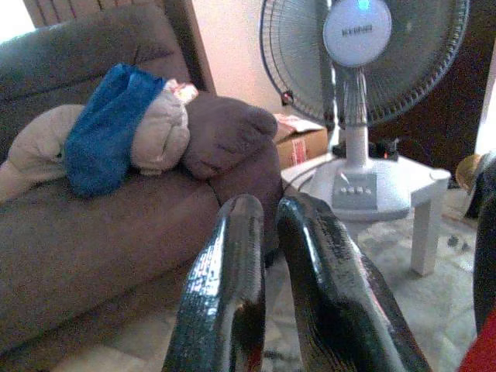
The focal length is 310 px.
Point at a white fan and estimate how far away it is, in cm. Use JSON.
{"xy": [355, 61], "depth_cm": 51.0}
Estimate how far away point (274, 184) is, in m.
0.932
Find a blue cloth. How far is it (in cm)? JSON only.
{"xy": [111, 125], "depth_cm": 81.1}
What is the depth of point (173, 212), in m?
0.812
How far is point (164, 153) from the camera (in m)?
0.859
